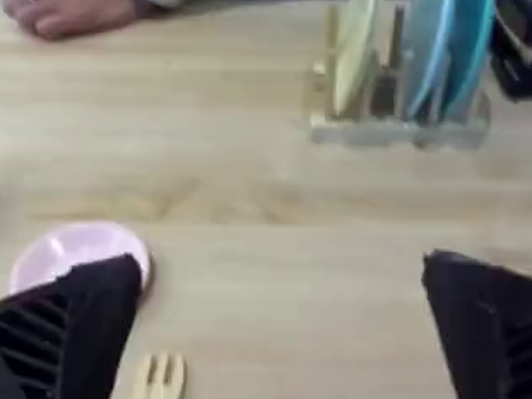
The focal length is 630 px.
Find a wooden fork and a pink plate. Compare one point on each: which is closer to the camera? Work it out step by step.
Wooden fork: pixel (161, 370), depth ≈ 33.0 cm
Pink plate: pixel (74, 245), depth ≈ 38.5 cm
Comparison: 33.0 < 38.5
Closer to the camera: wooden fork
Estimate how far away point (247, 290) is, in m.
0.368
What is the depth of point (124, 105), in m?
0.499
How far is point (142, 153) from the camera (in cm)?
45.7
